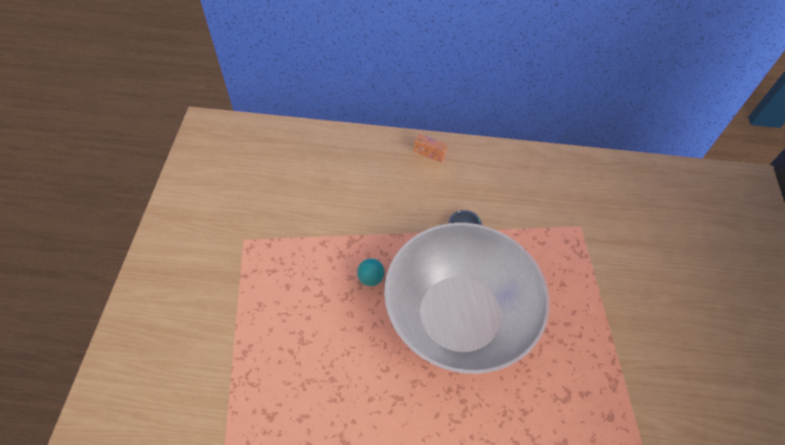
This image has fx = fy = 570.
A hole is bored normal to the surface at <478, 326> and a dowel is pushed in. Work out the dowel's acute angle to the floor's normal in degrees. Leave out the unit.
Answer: 0
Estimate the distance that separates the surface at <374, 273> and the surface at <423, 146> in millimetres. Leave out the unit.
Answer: 251
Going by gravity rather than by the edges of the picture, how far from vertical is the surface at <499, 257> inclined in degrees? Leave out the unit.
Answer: 35
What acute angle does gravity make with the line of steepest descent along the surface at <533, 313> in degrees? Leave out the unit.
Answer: 32
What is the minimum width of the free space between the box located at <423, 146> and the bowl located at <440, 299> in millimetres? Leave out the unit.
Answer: 165
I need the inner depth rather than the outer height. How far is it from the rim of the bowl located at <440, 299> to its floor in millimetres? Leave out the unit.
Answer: 66
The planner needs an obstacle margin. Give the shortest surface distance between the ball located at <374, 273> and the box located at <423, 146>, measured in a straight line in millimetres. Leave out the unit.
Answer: 220
